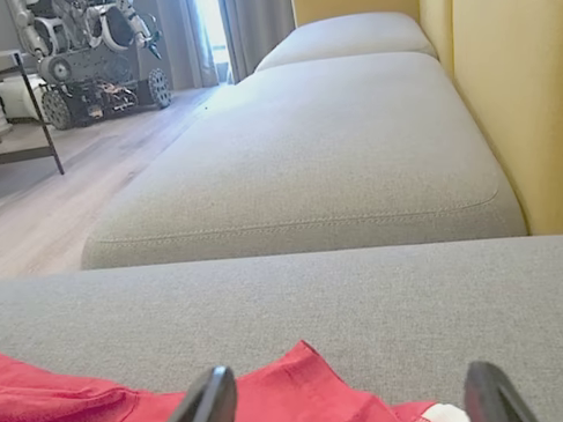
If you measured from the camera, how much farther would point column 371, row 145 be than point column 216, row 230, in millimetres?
124 mm

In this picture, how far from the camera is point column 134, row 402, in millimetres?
303 mm

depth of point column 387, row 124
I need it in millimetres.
917 mm

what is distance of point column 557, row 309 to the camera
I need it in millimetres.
340 mm

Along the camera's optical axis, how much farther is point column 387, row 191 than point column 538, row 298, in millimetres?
338 mm

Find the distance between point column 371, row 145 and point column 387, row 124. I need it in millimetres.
105 mm

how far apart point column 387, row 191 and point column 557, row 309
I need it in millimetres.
366 mm

